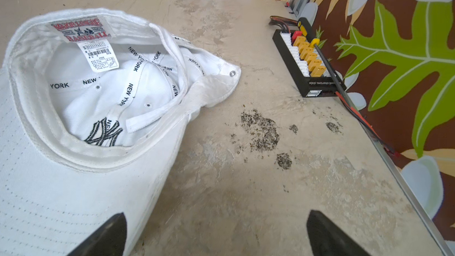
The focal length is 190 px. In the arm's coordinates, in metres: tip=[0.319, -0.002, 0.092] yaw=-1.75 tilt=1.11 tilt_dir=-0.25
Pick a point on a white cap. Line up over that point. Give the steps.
White cap: pixel (38, 181)
Spot straight below the gripper: (203, 241)
Error right in the picture ≈ -0.148 m
Error up in the picture ≈ 0.038 m
Picture right, in the arm's axes = (cos(yaw), sin(yaw)) = (cos(-1.75), sin(-1.75)) = (-0.178, -0.984)
Picture up, in the arm's axes = (-sin(yaw), cos(yaw)) = (0.984, -0.178)
Move = error right × picture right + error up × picture up = -0.148 × (-0.178, -0.984) + 0.038 × (0.984, -0.178) = (0.064, 0.139) m
New position = tip + move = (0.319, -0.002) + (0.064, 0.139) = (0.383, 0.137) m
Length of the move = √(0.064² + 0.139²) = 0.153 m
Lined up before the move (within 0.02 m)? 0.153 ≥ 0.02, so no
